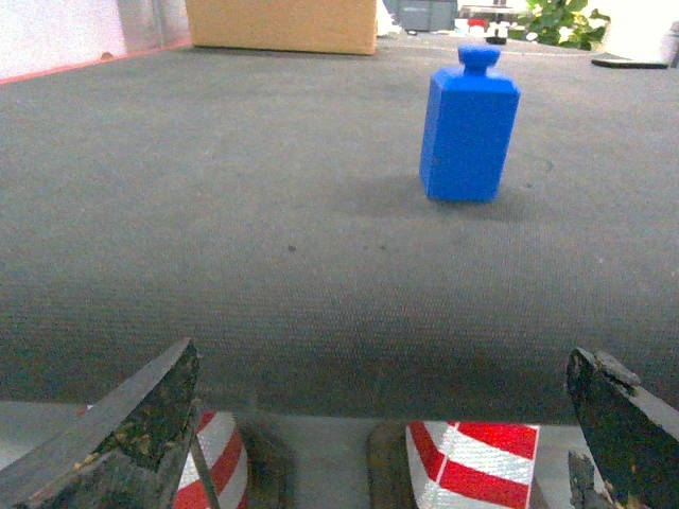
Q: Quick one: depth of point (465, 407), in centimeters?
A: 20.4 cm
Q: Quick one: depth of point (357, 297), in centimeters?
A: 20.0 cm
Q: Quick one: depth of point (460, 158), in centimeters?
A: 26.6 cm
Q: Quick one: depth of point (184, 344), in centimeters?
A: 9.7 cm
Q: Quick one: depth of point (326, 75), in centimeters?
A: 74.2 cm
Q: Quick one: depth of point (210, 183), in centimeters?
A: 29.6 cm
